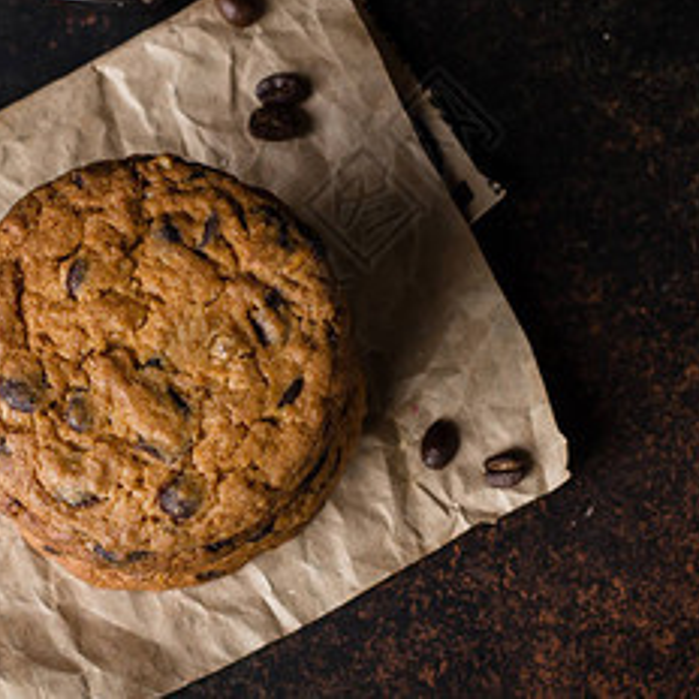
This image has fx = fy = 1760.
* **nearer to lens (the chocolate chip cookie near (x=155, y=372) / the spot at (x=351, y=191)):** the chocolate chip cookie near (x=155, y=372)
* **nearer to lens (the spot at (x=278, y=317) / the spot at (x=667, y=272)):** the spot at (x=278, y=317)
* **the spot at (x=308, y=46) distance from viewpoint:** 16.1 inches
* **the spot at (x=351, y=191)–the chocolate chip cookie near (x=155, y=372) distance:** 3.1 inches
